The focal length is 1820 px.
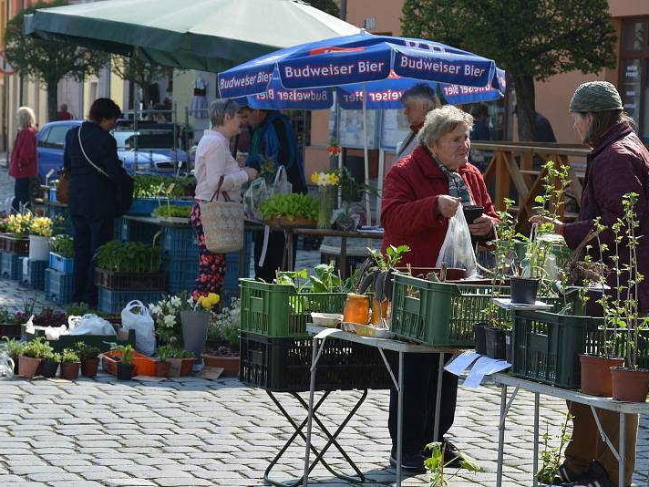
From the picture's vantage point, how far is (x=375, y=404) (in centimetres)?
1129

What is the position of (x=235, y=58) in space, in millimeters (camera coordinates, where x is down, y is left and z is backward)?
(-1639, 789, -16204)

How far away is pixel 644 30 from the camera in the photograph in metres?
25.6

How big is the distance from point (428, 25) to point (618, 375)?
18950mm

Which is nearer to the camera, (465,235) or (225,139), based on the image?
(465,235)

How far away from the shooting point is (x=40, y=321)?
13.5 meters

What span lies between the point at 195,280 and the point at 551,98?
13320mm

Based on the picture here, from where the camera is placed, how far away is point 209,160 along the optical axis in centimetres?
1394

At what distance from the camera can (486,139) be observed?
84.5 ft

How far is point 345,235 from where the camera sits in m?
14.2

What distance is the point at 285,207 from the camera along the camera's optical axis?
14.2 metres

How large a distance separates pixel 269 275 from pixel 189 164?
5.54 metres

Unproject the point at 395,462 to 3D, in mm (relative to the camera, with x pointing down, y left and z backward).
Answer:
(1092, -352, -9090)

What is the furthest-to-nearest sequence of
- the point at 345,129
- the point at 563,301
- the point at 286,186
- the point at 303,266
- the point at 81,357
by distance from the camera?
the point at 345,129
the point at 303,266
the point at 286,186
the point at 81,357
the point at 563,301

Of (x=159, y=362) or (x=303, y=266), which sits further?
(x=303, y=266)

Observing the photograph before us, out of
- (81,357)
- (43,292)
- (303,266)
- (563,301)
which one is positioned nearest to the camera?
(563,301)

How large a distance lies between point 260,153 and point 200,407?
4703mm

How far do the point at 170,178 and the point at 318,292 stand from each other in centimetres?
956

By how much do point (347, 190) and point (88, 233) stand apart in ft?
10.6

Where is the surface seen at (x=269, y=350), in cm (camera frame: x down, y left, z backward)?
(49, 25, -838)

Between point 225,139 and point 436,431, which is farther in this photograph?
point 225,139

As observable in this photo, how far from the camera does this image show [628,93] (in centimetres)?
2605

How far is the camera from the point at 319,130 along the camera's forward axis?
39.4 m
